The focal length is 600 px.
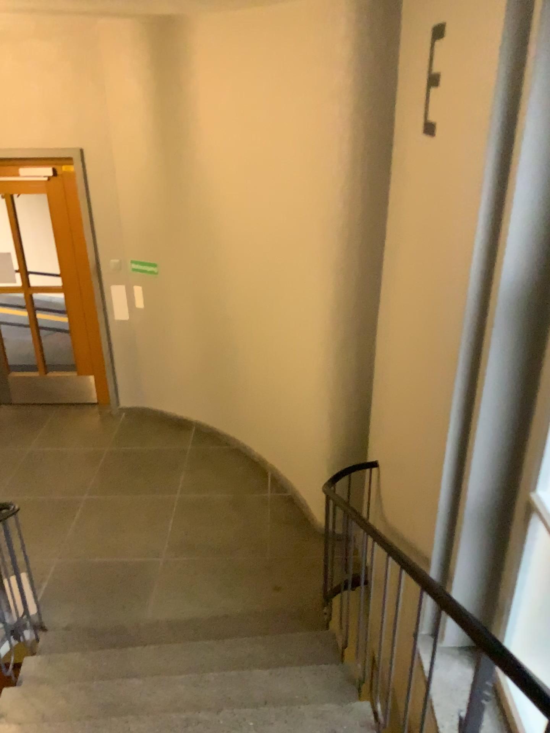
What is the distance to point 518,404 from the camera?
2074mm

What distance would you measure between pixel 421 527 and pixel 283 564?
173cm

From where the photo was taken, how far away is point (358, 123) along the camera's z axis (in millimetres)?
3156

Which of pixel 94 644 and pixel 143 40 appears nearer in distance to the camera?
pixel 94 644

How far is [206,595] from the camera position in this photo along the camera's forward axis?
3.78 meters

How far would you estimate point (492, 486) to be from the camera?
2.22 metres

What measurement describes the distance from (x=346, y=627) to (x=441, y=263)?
1.84 metres

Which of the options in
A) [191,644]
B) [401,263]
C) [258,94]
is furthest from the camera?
[258,94]

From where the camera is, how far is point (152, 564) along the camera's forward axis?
409 cm

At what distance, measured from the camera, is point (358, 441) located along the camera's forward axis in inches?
154

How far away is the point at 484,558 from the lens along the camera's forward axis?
7.72 feet

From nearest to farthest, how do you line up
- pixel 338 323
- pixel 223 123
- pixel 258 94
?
pixel 338 323, pixel 258 94, pixel 223 123

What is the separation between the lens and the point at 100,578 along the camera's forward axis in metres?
3.95

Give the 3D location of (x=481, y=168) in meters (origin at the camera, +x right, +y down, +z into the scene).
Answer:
(0.61, -0.56, 1.78)

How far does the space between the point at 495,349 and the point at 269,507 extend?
9.76 feet

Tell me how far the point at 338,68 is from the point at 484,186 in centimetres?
164

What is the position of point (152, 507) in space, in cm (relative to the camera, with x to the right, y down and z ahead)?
(-93, 113, 462)

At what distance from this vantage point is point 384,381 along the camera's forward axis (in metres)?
3.27

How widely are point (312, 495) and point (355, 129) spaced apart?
2.49m

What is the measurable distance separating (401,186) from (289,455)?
246cm

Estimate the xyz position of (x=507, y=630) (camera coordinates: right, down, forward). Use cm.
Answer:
(88, 103, 229)

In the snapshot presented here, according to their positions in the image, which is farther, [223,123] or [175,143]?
[175,143]

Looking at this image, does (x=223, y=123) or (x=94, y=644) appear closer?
(x=94, y=644)
